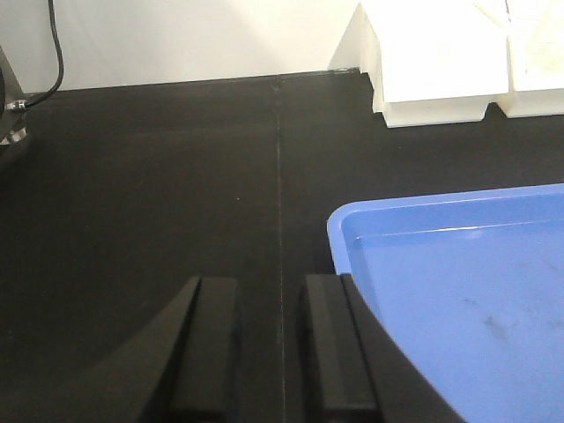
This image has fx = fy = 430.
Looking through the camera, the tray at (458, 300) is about 37.4 centimeters away.
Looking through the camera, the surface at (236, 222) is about 47.8 centimeters away.
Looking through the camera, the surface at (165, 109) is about 70.8 centimeters away.
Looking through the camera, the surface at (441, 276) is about 39.6 centimeters away.
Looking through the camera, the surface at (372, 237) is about 44.2 centimeters away.
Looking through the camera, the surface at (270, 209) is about 49.0 centimeters away.
